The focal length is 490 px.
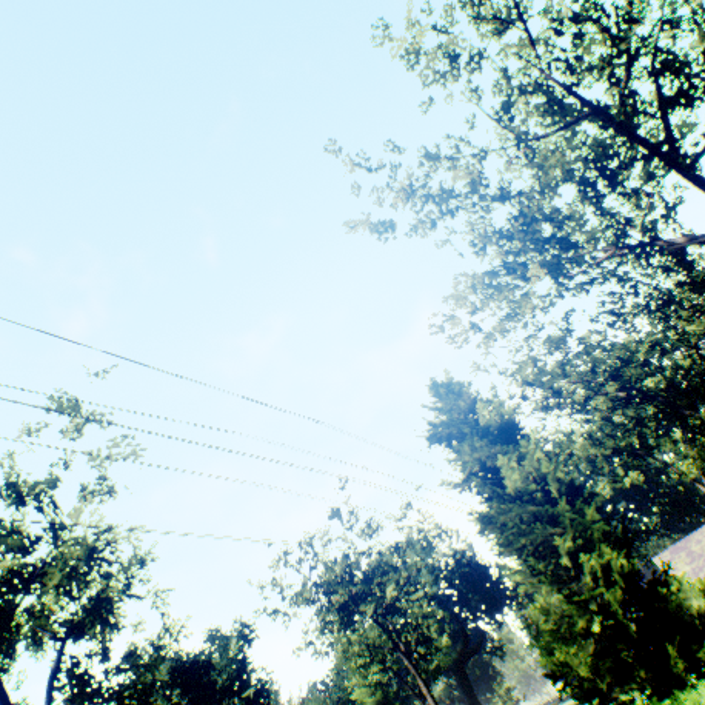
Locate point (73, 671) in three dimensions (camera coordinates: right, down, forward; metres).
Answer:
(-12.47, 14.19, 21.47)

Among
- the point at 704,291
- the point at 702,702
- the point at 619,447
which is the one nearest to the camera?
the point at 702,702

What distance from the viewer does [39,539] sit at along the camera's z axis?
19.8m

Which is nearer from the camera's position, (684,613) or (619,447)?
(684,613)

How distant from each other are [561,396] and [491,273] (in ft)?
98.4

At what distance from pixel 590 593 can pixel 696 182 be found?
1492cm

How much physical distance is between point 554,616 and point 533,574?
254cm

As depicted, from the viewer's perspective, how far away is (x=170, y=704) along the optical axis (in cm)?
5181

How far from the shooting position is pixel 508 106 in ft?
53.8

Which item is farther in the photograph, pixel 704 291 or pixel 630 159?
pixel 704 291

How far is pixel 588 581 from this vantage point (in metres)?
19.8

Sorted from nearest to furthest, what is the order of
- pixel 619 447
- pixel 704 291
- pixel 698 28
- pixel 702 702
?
pixel 702 702 < pixel 698 28 < pixel 704 291 < pixel 619 447

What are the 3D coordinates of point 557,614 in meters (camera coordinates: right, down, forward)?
(7.54, 9.69, 18.99)

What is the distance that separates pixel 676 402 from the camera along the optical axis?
149 feet

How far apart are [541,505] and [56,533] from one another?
763 inches

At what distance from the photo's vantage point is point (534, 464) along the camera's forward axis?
21.7 meters

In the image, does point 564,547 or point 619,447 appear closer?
point 564,547

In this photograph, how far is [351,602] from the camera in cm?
4422

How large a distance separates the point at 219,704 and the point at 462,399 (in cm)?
4902

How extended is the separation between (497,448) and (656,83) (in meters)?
15.2

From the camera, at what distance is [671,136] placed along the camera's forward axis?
17727 mm

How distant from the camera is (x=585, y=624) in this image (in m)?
19.1

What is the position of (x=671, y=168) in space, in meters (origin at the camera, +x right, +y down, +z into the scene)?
(10.80, -6.28, 17.35)
